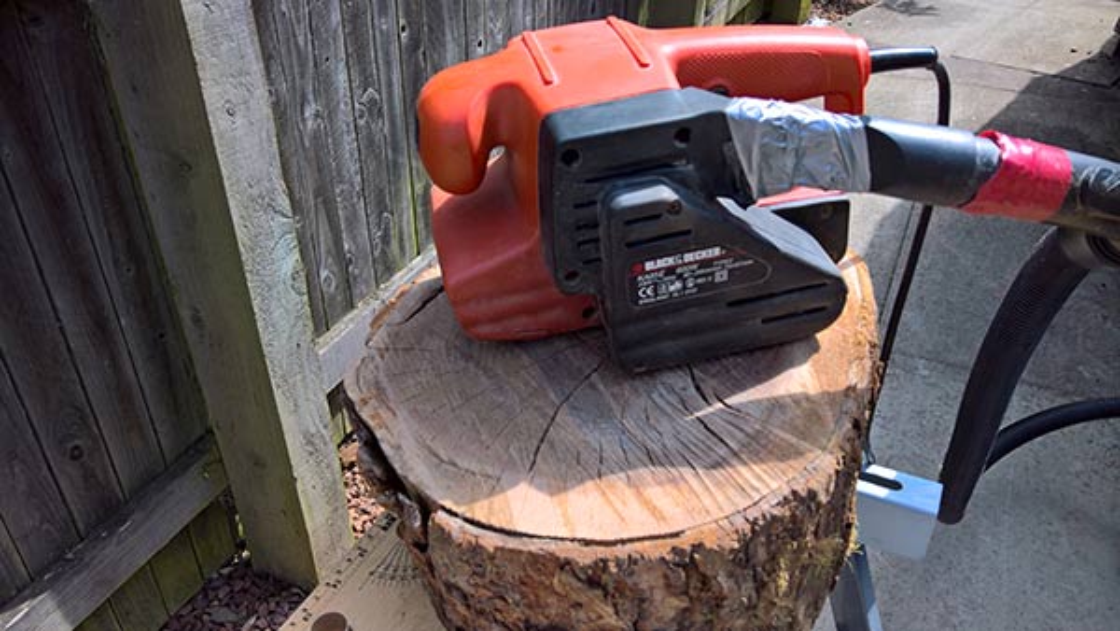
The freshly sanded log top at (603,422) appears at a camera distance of 78.1 centimeters.
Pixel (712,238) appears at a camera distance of 74.8 centimeters.
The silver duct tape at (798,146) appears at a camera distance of 73.5 centimeters.
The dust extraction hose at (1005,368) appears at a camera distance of 92.6 centimeters.
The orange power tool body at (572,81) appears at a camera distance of 74.0 centimeters.
